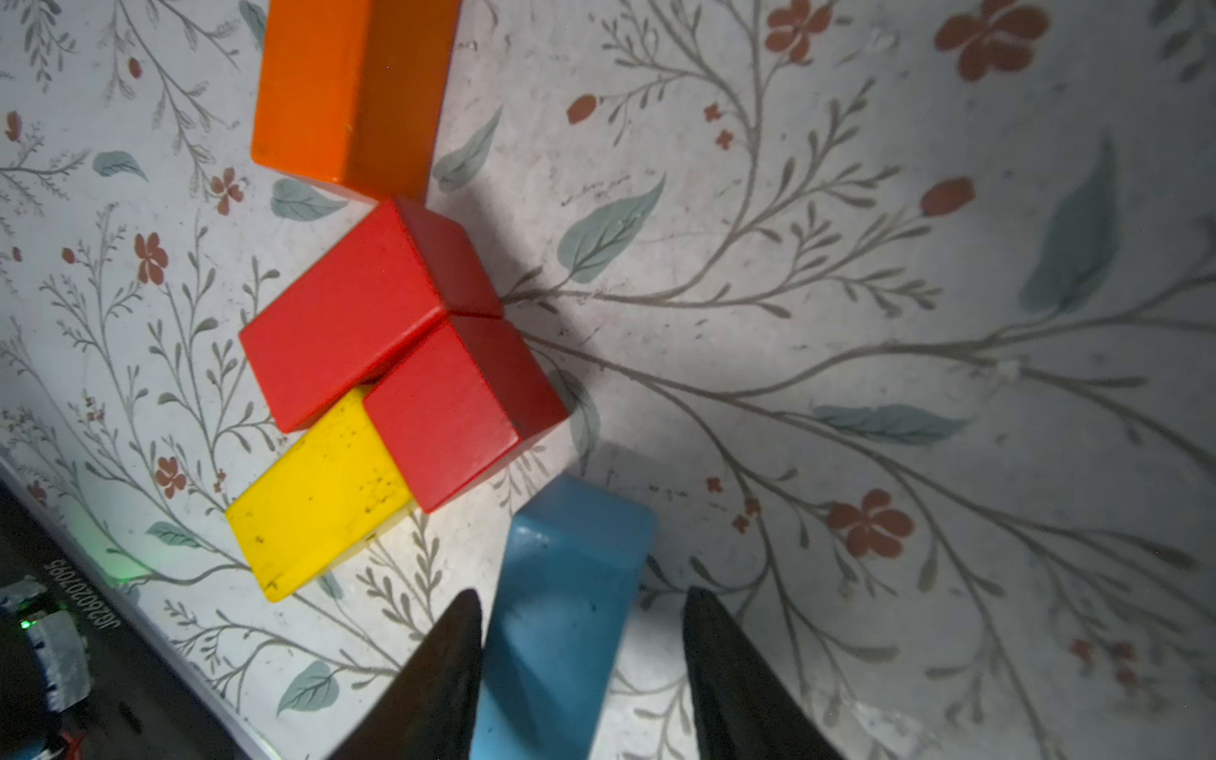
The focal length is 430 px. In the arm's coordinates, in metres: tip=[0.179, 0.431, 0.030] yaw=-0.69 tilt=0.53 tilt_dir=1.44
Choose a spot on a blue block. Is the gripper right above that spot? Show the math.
Blue block: at (560, 612)
Going straight down, the gripper lands at: (591, 615)
Gap right in the image: about -0.003 m
Gap up in the image: about 0.005 m
Image right, in the arm's axes = (cos(yaw), sin(yaw)) = (cos(-0.69), sin(-0.69)) = (0.771, -0.637)
Image up, in the arm's axes = (-sin(yaw), cos(yaw)) = (0.637, 0.771)
Move = gap right * image right + gap up * image up = -0.003 * (0.771, -0.637) + 0.005 * (0.637, 0.771) = (0.001, 0.006) m
New position = tip + move = (0.179, 0.431) + (0.001, 0.006) = (0.180, 0.437) m
Length of the move = sqrt(0.001^2 + 0.006^2) = 0.006 m
Lined up (within 0.02 m)? 0.006 < 0.02, so yes
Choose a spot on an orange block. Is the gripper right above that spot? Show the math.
Orange block: at (348, 86)
Going straight down, the gripper lands at: (591, 615)
Gap right in the image: about -0.051 m
Gap up in the image: about 0.109 m
Image right, in the arm's axes = (cos(yaw), sin(yaw)) = (cos(-0.69), sin(-0.69)) = (0.771, -0.637)
Image up, in the arm's axes = (-sin(yaw), cos(yaw)) = (0.637, 0.771)
Move = gap right * image right + gap up * image up = -0.051 * (0.771, -0.637) + 0.109 * (0.637, 0.771) = (0.030, 0.117) m
New position = tip + move = (0.179, 0.431) + (0.030, 0.117) = (0.209, 0.548) m
Length of the move = sqrt(0.030^2 + 0.117^2) = 0.121 m
Lined up (within 0.02 m)? 0.121 >= 0.02, so no
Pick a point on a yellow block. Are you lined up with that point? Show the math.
Yellow block: at (316, 501)
Going straight down, the gripper lands at: (591, 615)
Gap right in the image: about -0.067 m
Gap up in the image: about 0.021 m
Image right, in the arm's axes = (cos(yaw), sin(yaw)) = (cos(-0.69), sin(-0.69)) = (0.771, -0.637)
Image up, in the arm's axes = (-sin(yaw), cos(yaw)) = (0.637, 0.771)
Move = gap right * image right + gap up * image up = -0.067 * (0.771, -0.637) + 0.021 * (0.637, 0.771) = (-0.038, 0.059) m
New position = tip + move = (0.179, 0.431) + (-0.038, 0.059) = (0.141, 0.490) m
Length of the move = sqrt((-0.038)^2 + 0.059^2) = 0.070 m
Lined up (within 0.02 m)? 0.070 >= 0.02, so no
